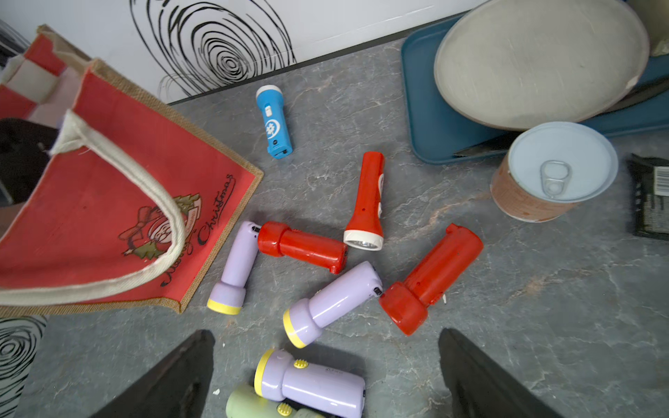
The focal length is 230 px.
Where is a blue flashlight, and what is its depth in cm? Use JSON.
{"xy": [273, 121], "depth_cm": 38.9}
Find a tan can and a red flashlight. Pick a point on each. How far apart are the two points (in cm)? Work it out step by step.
Tan can: pixel (554, 173), depth ≈ 20.9 cm
Red flashlight: pixel (430, 279), depth ≈ 24.2 cm
Gap across the image ≈ 13.7 cm
Depth gap = 24.2 − 20.9 = 3.3 cm
Straight-line distance = √(gap across the image² + depth gap²) = √(13.7² + 3.3²) = 14.1 cm
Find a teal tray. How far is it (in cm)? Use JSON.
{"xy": [427, 119], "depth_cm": 32.6}
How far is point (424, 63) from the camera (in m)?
0.353
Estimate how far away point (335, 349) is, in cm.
28.6
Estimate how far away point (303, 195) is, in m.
0.367
